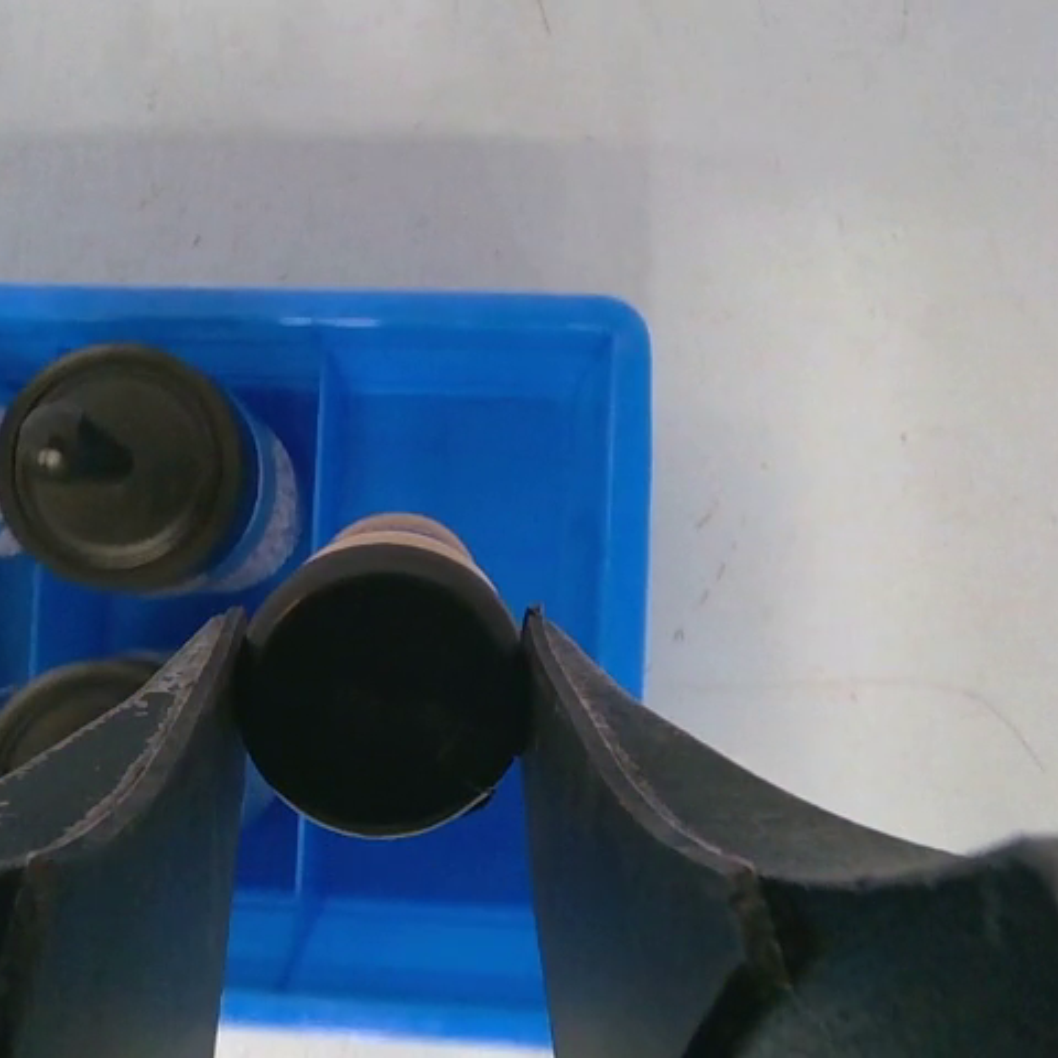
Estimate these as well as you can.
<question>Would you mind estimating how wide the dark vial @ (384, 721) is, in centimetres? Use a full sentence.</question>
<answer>The physical width of the dark vial @ (384, 721) comes out to 4.0cm.</answer>
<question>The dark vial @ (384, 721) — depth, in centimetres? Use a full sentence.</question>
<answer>The dark vial @ (384, 721) sits 12.9cm from the camera.</answer>
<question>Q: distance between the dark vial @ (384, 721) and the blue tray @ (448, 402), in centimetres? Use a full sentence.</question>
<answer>The distance from the dark vial @ (384, 721) to the blue tray @ (448, 402) is 22.1cm.</answer>
